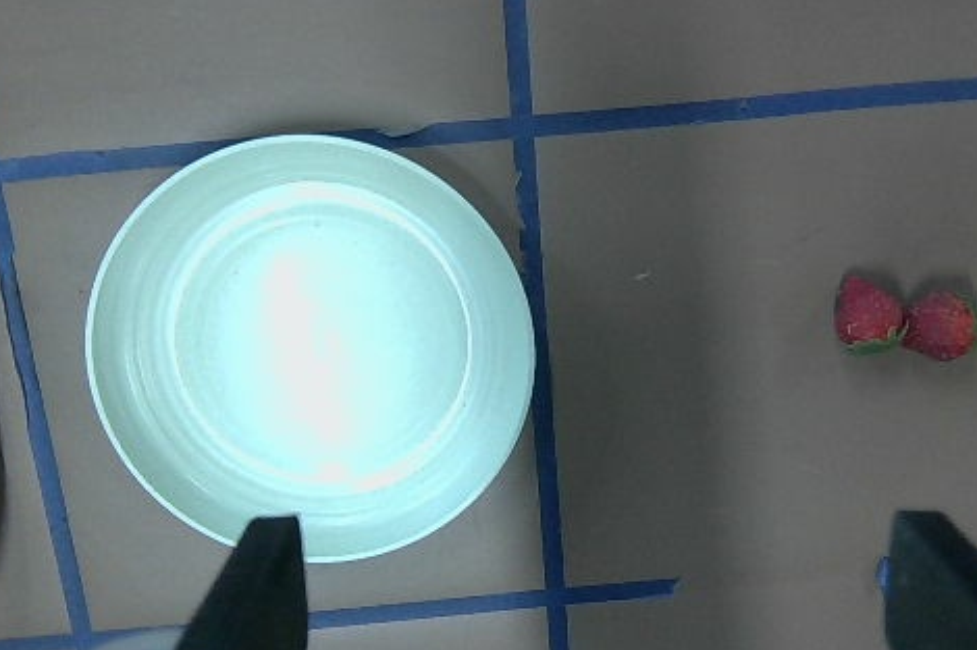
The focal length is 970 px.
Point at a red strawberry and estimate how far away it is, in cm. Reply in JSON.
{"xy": [869, 316], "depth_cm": 43.8}
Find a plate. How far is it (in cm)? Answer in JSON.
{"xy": [310, 339], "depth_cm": 44.8}
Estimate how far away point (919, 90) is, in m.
0.44
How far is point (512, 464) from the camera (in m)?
0.47
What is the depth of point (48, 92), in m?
0.42
